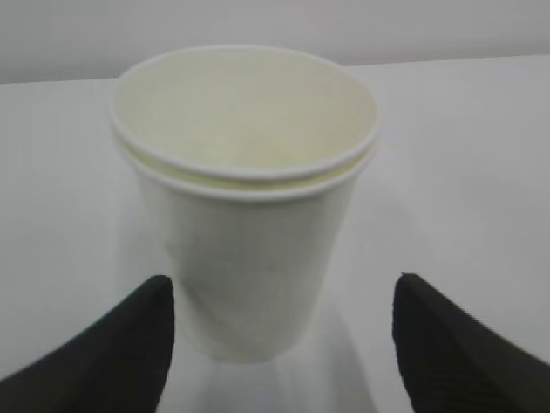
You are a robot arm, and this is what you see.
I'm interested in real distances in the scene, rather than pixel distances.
The distance of the spot at pixel column 367, row 302 from the spot at pixel column 33, row 380 is about 12.4 centimeters.
Seen from the camera, the spot at pixel column 39, row 132 lies at a depth of 25.6 centimeters.
How much farther the spot at pixel column 367, row 302 is than the spot at pixel column 209, row 285 from the camera: 5.6 centimeters.
From the lens, the spot at pixel column 471, row 351 is about 8.0 centimeters away.
The distance between the lens and the spot at pixel column 33, row 380 is 7.2 centimeters.
Between the spot at pixel column 411, row 18 and the spot at pixel column 42, row 320, the nearer to the camera turns out to be the spot at pixel column 42, row 320.
